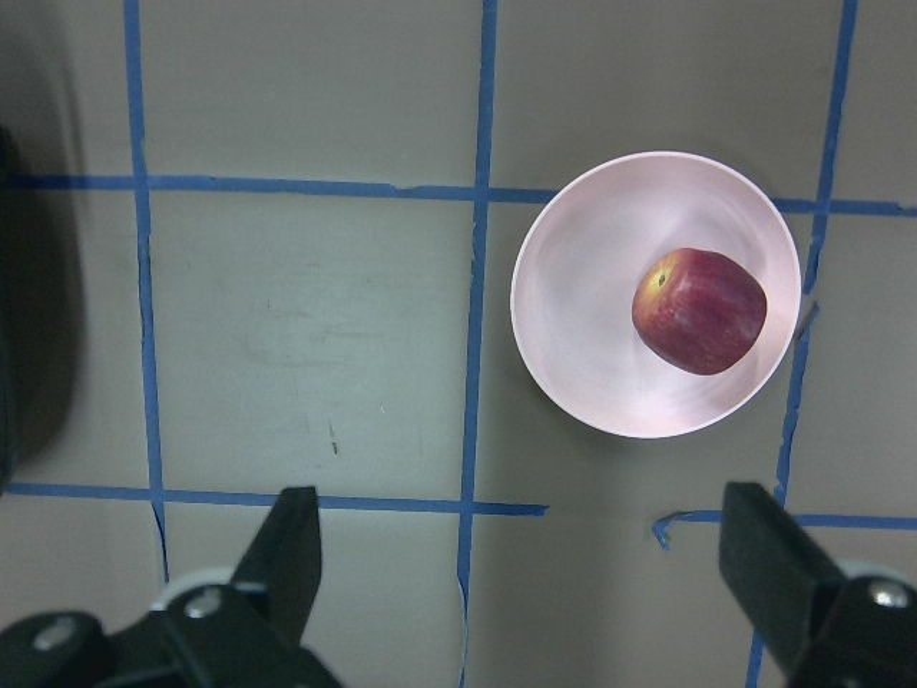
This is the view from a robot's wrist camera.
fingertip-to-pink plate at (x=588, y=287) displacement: Right: 6.5 centimeters / up: 1.1 centimeters / forward: 32.8 centimeters
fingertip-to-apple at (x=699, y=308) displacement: Right: 12.1 centimeters / up: 0.7 centimeters / forward: 25.4 centimeters
